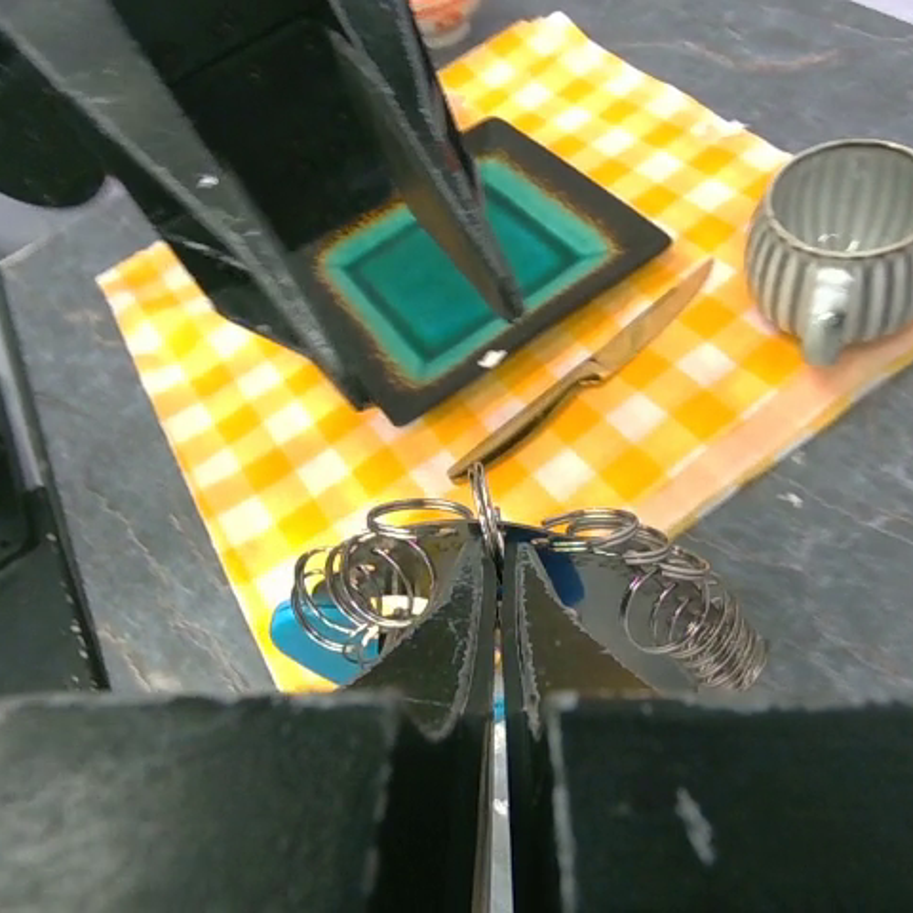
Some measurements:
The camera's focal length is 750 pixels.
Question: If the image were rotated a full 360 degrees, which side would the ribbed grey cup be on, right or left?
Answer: right

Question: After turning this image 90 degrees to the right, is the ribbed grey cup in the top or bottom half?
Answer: bottom

